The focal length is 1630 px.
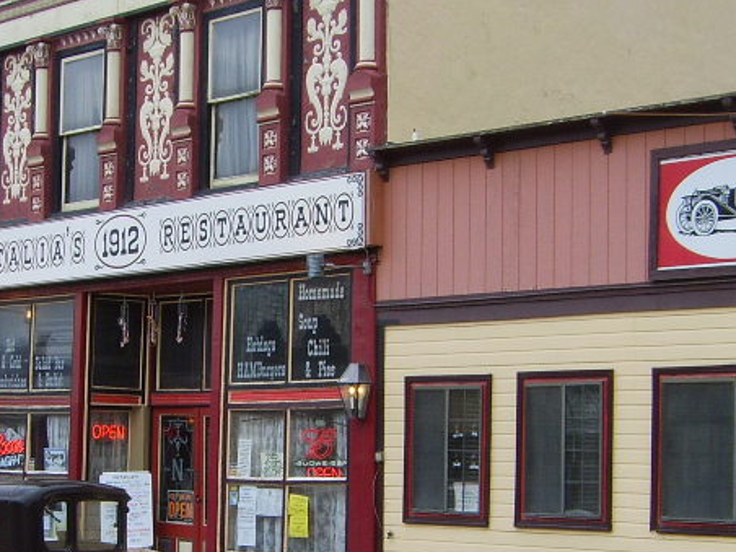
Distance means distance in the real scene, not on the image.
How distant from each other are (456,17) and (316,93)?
1.91 meters

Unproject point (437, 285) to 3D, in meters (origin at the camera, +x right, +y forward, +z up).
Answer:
(0.76, 18.25, -0.11)

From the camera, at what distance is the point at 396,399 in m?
18.5

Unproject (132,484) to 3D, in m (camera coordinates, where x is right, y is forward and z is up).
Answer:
(-2.54, 17.45, -2.25)

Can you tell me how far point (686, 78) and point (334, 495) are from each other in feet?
27.0

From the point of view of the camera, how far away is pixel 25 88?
936 inches

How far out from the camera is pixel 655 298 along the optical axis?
1648 centimetres

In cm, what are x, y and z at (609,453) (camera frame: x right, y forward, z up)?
(243, 1663, -180)

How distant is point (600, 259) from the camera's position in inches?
667

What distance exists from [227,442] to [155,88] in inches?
195

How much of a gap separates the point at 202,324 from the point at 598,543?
7.47 meters

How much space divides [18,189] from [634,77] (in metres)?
8.82

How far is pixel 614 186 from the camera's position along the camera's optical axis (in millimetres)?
16927

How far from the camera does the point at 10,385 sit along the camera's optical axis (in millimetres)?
23545

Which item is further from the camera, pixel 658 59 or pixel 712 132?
pixel 658 59

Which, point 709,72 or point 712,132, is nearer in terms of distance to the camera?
point 712,132

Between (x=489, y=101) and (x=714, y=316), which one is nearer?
(x=714, y=316)

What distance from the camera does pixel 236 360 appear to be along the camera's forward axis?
66.6 ft

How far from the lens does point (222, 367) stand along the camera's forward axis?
802 inches

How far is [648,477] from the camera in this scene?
16326mm

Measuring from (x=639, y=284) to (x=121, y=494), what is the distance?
596 cm
